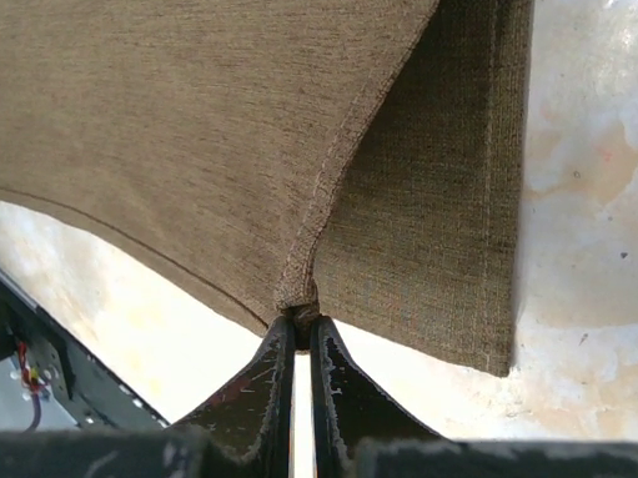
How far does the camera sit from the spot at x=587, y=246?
~0.144 meters
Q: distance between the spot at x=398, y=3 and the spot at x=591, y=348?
~0.112 meters
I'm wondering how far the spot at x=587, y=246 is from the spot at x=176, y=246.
~0.185 meters
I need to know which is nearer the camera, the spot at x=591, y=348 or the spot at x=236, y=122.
the spot at x=591, y=348
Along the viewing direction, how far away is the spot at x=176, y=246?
~0.263 meters
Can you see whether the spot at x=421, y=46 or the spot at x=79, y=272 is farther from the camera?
the spot at x=79, y=272
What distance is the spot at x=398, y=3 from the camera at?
~0.149 meters
